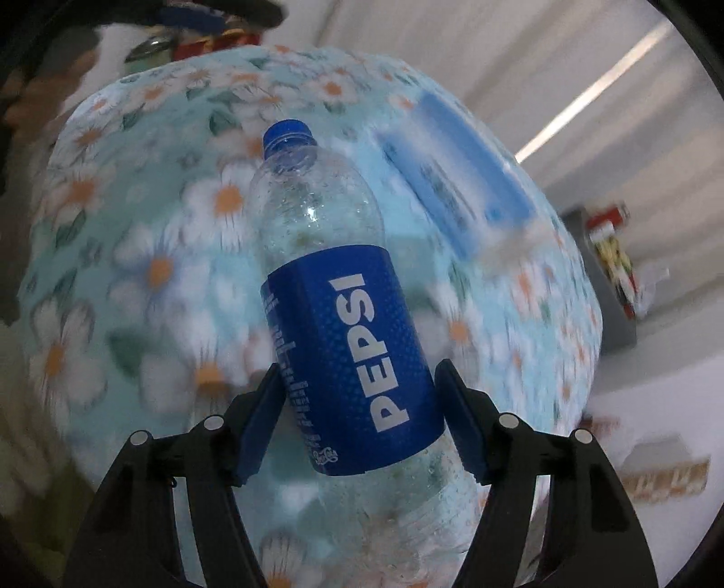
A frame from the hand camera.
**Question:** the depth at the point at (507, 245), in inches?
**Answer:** roughly 6.6 inches

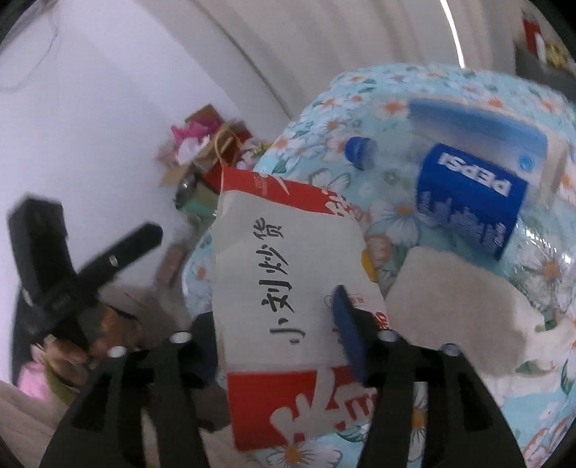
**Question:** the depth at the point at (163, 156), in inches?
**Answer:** roughly 48.5 inches

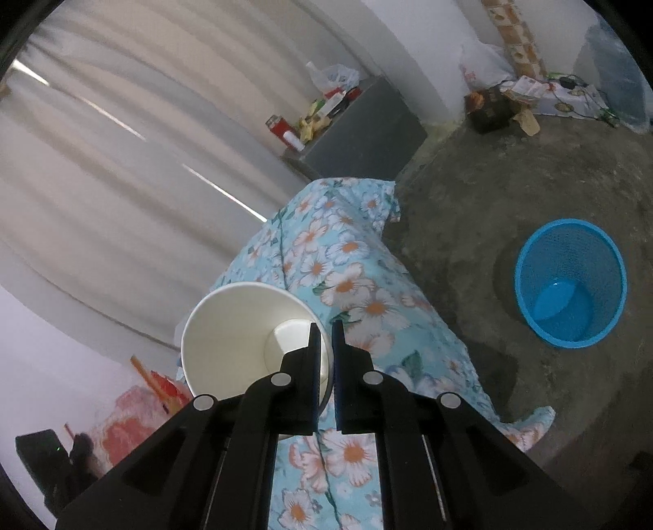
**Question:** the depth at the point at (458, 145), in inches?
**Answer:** roughly 35.0 inches

